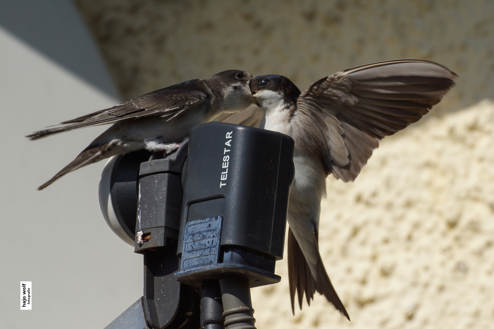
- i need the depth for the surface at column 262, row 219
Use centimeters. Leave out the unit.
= 42.4
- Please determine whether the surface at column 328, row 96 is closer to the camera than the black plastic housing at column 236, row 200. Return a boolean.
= False
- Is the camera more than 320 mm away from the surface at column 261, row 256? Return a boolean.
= True
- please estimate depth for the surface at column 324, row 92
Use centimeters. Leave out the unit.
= 62.2
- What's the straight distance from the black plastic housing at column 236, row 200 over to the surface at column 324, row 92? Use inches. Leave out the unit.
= 8.8
